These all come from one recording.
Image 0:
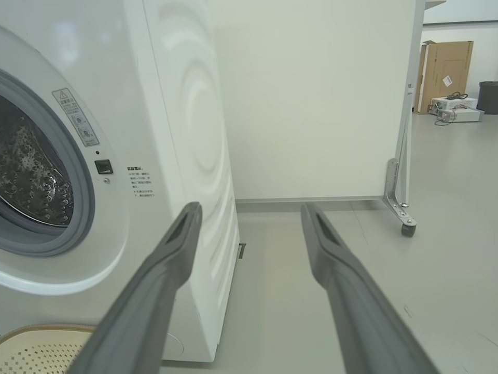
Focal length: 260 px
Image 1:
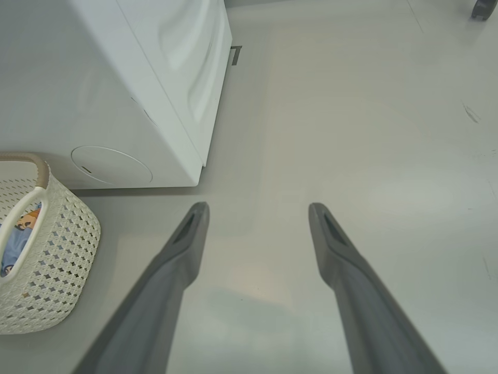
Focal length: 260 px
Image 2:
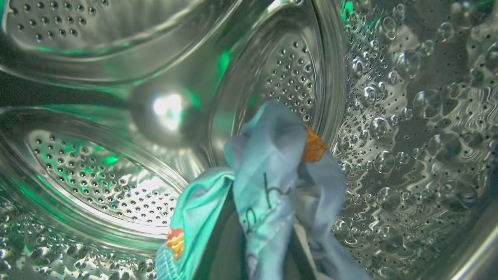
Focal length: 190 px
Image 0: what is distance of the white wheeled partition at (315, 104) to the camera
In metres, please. 0.939 meters.
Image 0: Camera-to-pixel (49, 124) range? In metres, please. 0.351 meters.
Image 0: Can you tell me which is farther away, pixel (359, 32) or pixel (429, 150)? Pixel (429, 150).
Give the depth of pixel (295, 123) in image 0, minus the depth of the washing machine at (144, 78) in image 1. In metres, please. 0.691 meters.
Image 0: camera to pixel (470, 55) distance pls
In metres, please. 3.035 meters.
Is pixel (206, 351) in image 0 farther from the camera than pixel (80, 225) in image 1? Yes.
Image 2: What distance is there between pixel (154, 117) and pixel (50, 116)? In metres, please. 0.117 meters.
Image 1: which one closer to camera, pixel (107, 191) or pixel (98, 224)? Pixel (98, 224).
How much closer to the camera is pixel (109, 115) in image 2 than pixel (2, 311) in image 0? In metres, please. 0.273 meters.
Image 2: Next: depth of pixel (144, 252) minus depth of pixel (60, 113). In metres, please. 0.058 meters.
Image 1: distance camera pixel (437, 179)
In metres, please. 0.383 meters.
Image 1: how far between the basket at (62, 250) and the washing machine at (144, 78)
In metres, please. 0.242 meters.
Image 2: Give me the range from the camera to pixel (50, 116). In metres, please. 0.212 meters.
